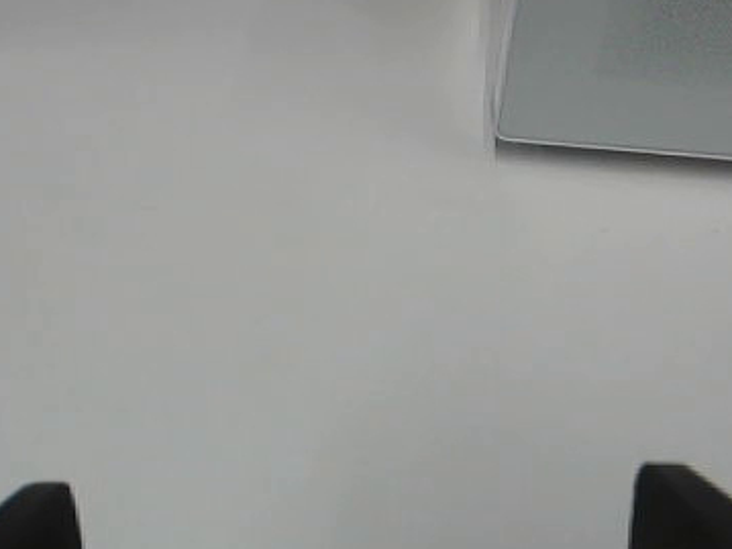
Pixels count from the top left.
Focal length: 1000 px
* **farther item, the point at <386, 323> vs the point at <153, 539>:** point at <386, 323>
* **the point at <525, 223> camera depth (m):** 0.512
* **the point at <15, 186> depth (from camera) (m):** 0.528
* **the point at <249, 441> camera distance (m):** 0.422
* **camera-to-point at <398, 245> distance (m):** 0.501
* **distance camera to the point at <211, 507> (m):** 0.402
